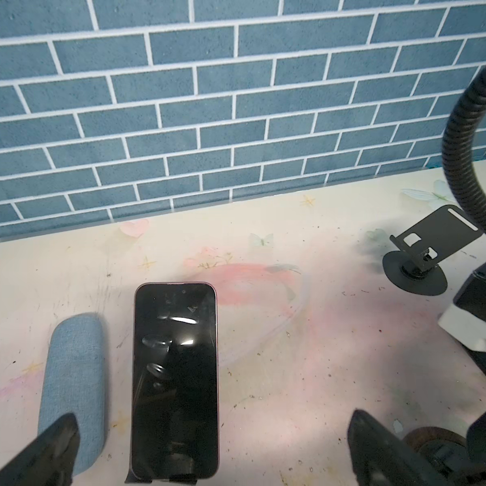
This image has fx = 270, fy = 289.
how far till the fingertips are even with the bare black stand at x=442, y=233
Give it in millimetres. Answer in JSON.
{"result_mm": 267}

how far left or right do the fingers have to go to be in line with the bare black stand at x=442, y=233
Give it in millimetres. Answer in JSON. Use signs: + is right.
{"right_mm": 304}

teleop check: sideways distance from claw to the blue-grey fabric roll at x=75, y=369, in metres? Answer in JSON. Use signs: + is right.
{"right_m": -0.145}

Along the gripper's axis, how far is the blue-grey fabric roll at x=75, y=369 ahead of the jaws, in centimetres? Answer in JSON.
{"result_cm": 15.9}

